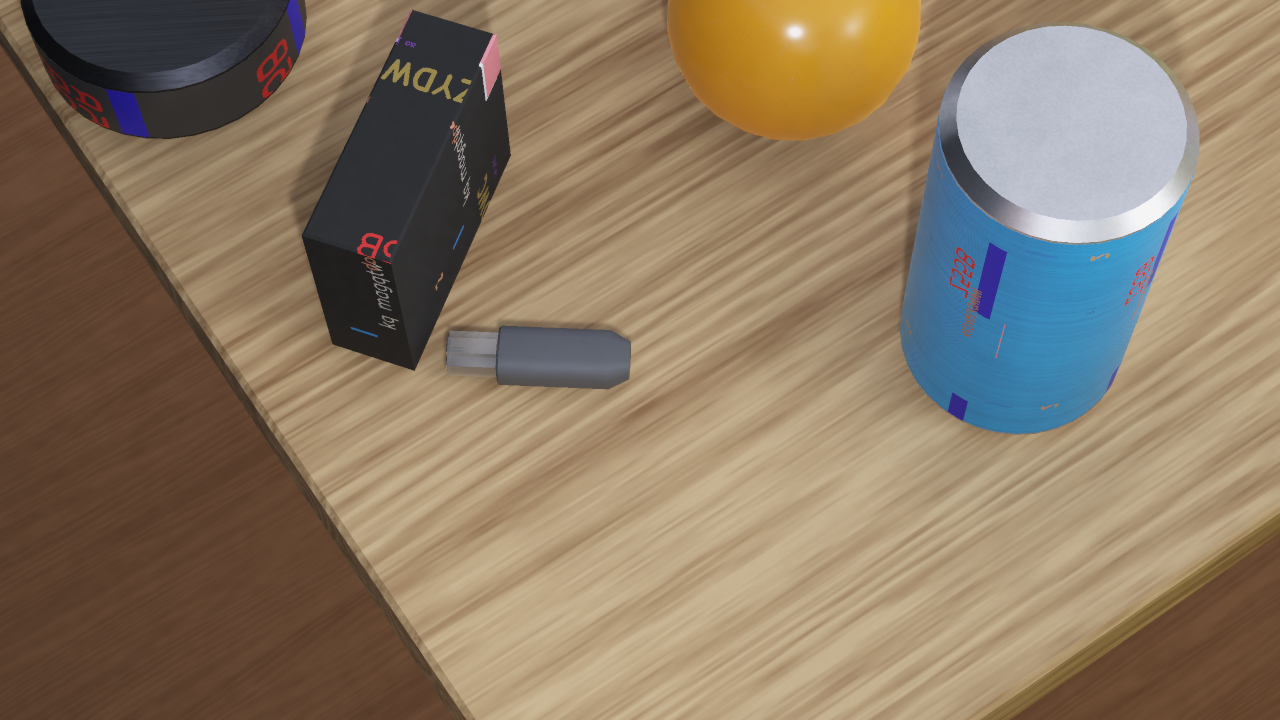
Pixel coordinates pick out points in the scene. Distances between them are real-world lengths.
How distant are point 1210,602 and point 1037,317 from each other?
3.270 feet

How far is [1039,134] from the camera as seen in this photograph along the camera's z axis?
593mm

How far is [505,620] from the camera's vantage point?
666 millimetres

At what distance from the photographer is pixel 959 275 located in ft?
2.04

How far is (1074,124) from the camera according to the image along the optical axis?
594mm

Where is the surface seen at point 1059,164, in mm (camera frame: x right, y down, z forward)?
(105, -49, 589)

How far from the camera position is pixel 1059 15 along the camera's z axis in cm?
75.5

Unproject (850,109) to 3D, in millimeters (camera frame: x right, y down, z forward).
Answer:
(62, -74, 698)

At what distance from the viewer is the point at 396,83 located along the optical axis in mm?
666

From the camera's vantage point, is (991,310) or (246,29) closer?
(991,310)

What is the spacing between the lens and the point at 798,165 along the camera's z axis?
732 mm

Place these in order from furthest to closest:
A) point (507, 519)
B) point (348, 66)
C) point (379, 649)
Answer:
point (379, 649) > point (348, 66) > point (507, 519)

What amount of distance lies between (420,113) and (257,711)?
3.094 feet

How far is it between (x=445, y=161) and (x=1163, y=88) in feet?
0.65

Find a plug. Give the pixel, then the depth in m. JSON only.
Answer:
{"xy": [541, 356], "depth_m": 0.688}

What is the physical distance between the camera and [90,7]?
71.9 cm

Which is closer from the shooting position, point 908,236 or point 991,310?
point 991,310

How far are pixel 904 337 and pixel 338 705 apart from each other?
3.020 ft
